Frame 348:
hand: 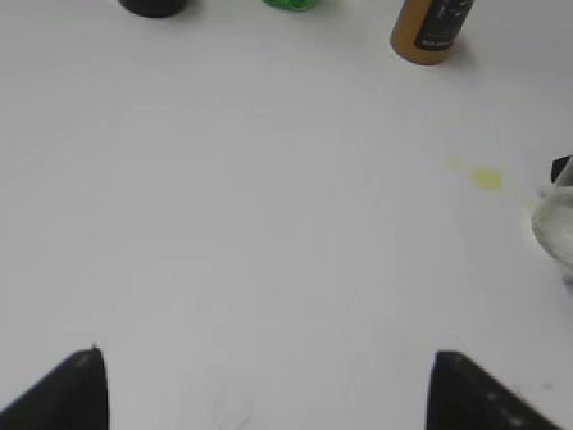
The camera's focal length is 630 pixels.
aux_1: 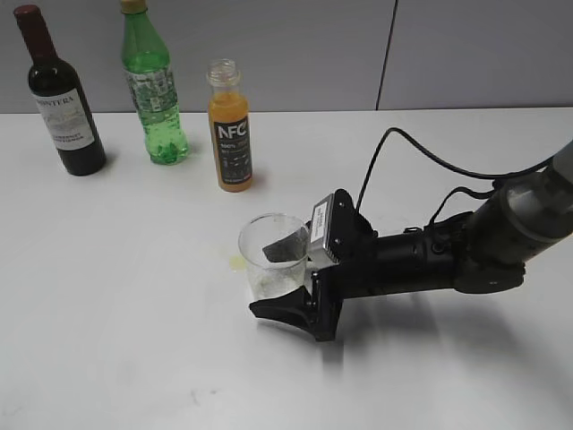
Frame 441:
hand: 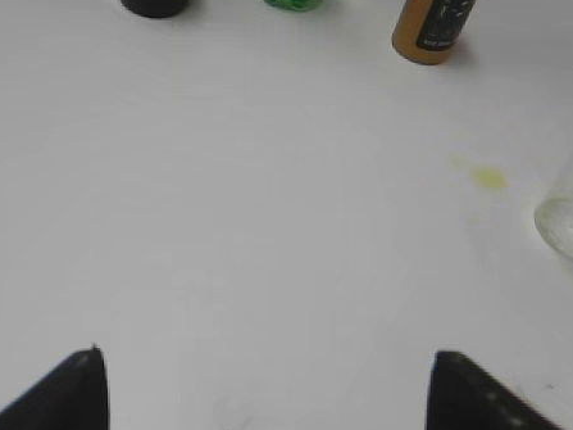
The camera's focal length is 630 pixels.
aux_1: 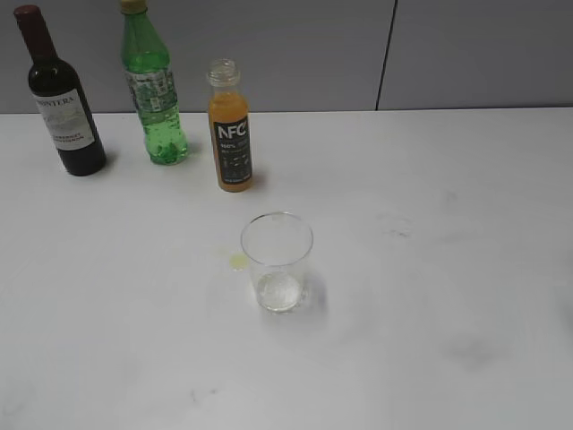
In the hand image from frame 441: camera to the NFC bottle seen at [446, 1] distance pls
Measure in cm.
About 46.1 cm.
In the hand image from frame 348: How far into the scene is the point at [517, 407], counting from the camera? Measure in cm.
About 9.6 cm.
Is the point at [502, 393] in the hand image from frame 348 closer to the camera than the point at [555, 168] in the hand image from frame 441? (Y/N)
Y.
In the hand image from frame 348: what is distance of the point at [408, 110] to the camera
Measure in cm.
About 47.3 cm.
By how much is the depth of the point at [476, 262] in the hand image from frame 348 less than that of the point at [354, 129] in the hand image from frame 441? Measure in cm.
6.0 cm.
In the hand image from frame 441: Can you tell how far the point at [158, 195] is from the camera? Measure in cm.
About 39.6 cm.
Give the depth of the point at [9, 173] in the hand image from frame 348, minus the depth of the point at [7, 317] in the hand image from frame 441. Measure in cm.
5.9 cm.
